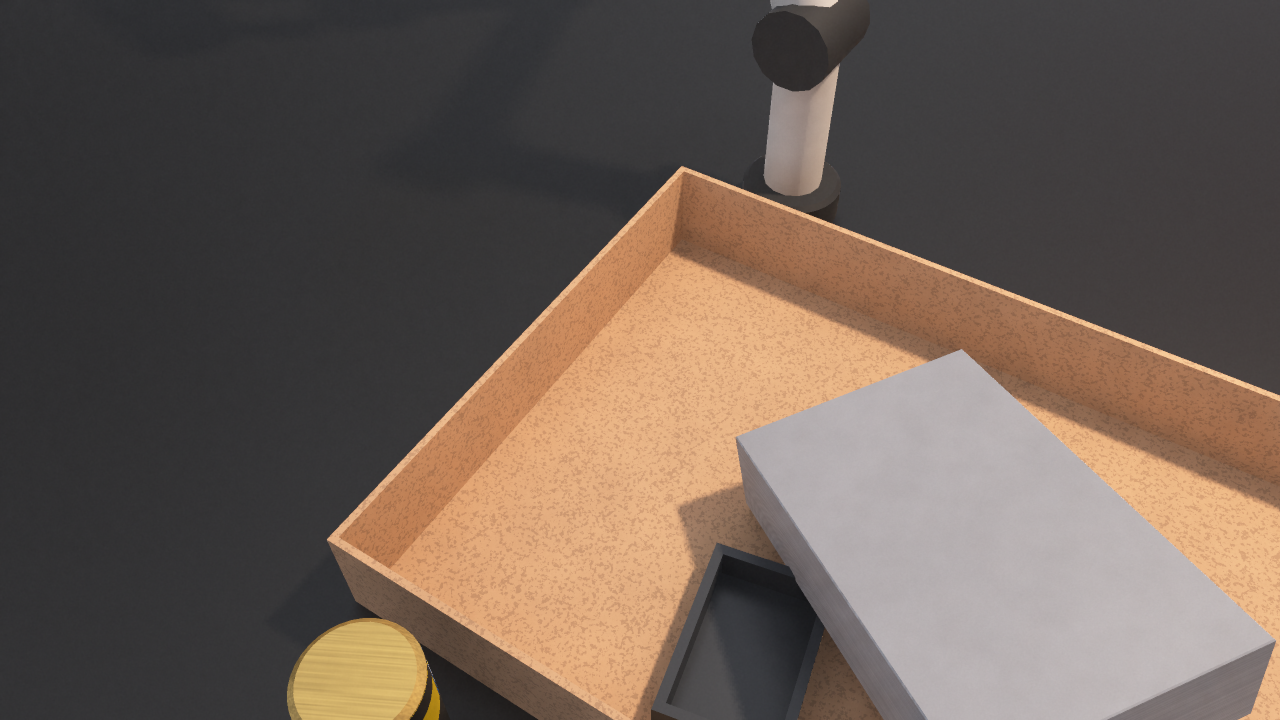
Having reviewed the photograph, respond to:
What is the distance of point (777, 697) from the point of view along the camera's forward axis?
593 mm

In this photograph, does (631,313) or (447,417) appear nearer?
(447,417)

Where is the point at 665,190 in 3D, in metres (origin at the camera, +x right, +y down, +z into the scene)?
(0.020, -0.131, 0.786)

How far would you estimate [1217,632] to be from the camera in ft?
1.567

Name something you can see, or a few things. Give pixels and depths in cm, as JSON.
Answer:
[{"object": "tray", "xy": [742, 645], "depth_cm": 61.4}]

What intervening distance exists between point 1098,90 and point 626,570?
69.6 centimetres

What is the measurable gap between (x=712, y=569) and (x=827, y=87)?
14.84 inches

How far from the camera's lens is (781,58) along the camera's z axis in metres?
0.742

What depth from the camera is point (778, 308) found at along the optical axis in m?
0.802

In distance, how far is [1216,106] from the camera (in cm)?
97.4

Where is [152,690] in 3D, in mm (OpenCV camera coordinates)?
(-291, 197, 606)

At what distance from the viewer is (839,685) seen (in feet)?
1.969

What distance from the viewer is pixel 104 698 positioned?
60.3 cm

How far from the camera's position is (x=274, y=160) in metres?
0.936

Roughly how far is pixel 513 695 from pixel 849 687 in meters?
0.197

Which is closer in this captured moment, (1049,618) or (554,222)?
(1049,618)

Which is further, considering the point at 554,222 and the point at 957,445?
the point at 554,222

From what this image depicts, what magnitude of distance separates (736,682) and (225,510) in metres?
0.360
